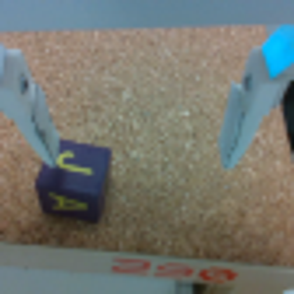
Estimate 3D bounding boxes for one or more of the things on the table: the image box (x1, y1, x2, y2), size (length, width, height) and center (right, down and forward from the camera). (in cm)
purple letter cube: [35, 140, 112, 220], [3.7, 3.3, 3.4], [-4.2, 2.2, 22.0] cm

